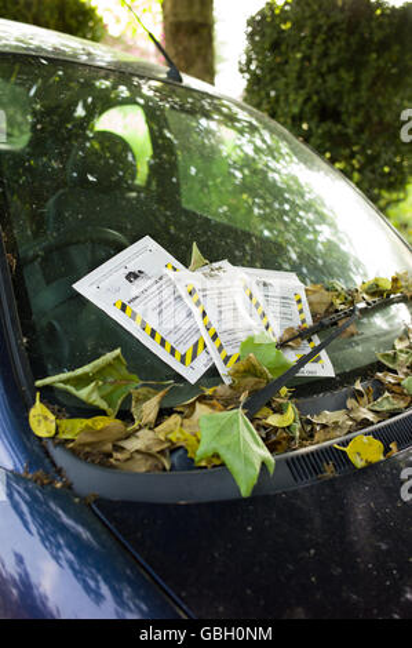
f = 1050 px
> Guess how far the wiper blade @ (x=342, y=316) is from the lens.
6.9 ft
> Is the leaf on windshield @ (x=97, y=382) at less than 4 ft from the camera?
no
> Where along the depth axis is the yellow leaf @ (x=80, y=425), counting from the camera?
5.8 ft
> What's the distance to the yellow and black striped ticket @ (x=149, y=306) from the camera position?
6.6 ft
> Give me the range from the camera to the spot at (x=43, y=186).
7.0 ft
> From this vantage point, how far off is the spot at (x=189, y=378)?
6.4 ft
